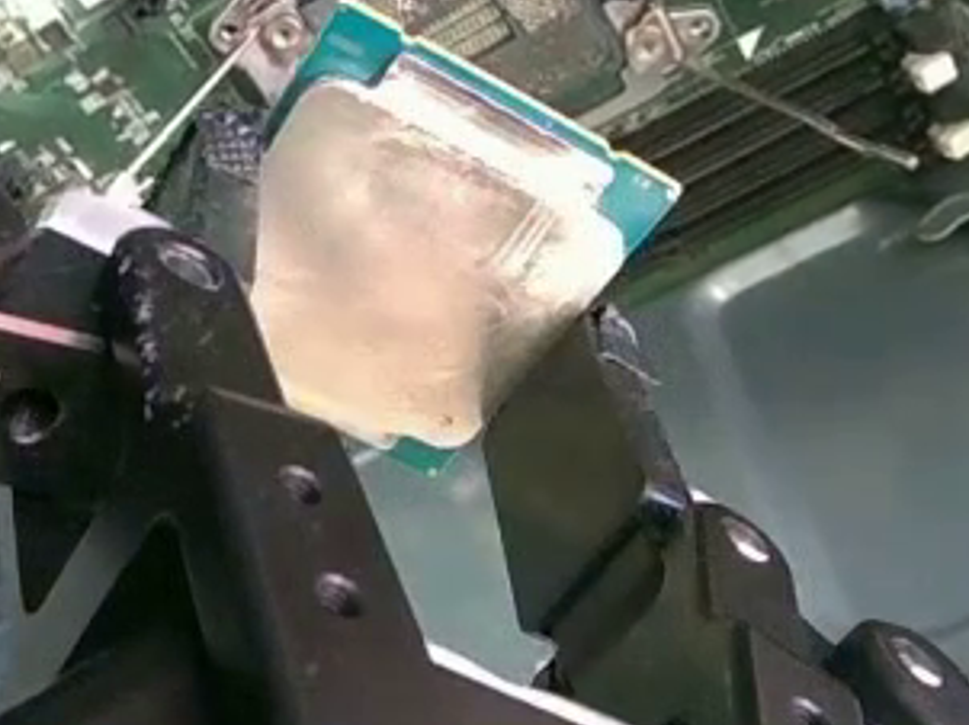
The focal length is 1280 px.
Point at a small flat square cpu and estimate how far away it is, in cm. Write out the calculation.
Pixel: (437, 235)
Edges: (260, 162), (555, 333)
Size in the image = √((555 − 260)² + (333 − 162)²) = 341 px
Real size ≈ 4.0 cm
Depth = focal length × real size / size in the image = 1280 × 4.0 / 341 = 15.0 cm
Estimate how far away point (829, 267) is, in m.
0.317
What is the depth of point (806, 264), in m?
0.322
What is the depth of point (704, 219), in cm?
32.2
